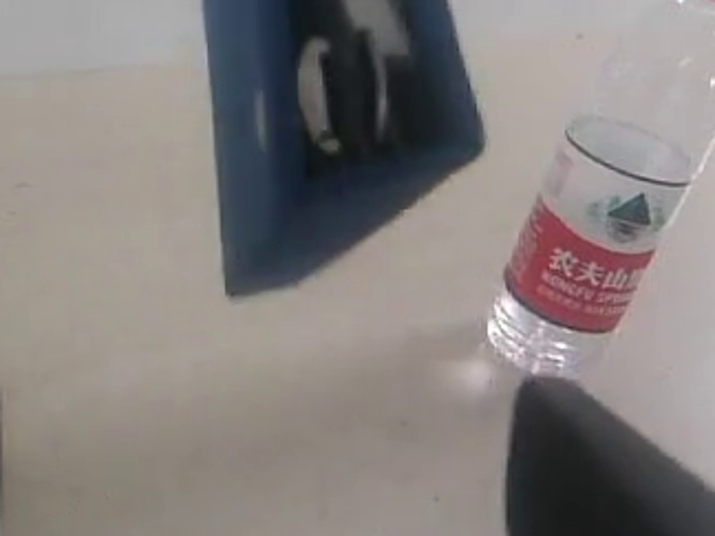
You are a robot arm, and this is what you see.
More than 40 cm between the camera and the surface at (687, 422)?
Options: Yes | No
Yes
Could you estimate how far the surface at (159, 131) is from the camera?
Options: 151 cm | 101 cm | 67 cm
67 cm
Work out whether the surface at (532, 276) or the surface at (201, 188) is the more distant one.
Options: the surface at (532, 276) | the surface at (201, 188)
the surface at (201, 188)
